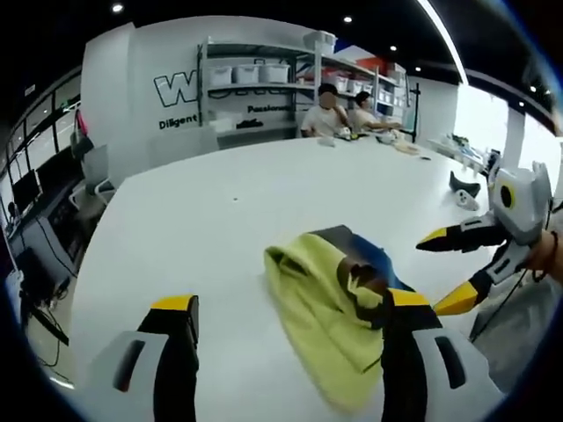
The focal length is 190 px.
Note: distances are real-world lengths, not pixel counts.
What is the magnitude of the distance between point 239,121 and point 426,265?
237.3cm

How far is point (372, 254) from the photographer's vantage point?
27.7 centimetres

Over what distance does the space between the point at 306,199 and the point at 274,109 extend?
2.72 meters

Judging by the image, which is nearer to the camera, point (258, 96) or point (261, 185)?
point (261, 185)

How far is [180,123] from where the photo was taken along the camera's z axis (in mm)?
2006

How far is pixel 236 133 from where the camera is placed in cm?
193.8

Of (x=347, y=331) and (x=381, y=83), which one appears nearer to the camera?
(x=347, y=331)

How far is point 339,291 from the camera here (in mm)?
214

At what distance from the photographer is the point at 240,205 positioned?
46.1 centimetres

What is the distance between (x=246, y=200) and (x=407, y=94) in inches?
80.43

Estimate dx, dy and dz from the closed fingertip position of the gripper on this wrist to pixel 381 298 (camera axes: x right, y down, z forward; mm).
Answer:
(110, 48, 49)

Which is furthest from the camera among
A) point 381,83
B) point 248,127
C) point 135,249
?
point 381,83

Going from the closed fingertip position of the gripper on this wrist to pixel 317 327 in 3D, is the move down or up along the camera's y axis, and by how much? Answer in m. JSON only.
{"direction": "down", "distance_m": 0.097}

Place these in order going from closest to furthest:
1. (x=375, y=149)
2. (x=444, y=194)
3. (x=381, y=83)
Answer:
(x=444, y=194) → (x=375, y=149) → (x=381, y=83)

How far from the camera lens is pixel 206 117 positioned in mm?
1700

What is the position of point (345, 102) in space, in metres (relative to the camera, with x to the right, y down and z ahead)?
(1.148, -2.103, 3.049)

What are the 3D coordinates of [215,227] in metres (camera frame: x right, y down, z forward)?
(-0.151, 0.035, 0.384)

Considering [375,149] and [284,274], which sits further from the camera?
[375,149]

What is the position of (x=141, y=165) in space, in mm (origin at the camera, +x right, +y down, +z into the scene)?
(-1933, -604, 1887)

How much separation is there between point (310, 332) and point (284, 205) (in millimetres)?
316

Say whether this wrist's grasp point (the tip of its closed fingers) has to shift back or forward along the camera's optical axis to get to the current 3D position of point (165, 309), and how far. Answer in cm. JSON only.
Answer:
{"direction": "back", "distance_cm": 5.4}

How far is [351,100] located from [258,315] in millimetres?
3918

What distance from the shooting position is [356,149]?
101.4 cm

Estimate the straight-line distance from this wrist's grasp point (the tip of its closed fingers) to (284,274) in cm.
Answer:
14.3

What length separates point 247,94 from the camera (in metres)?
2.33

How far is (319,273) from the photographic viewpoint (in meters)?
0.23

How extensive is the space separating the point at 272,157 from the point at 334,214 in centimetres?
48.6
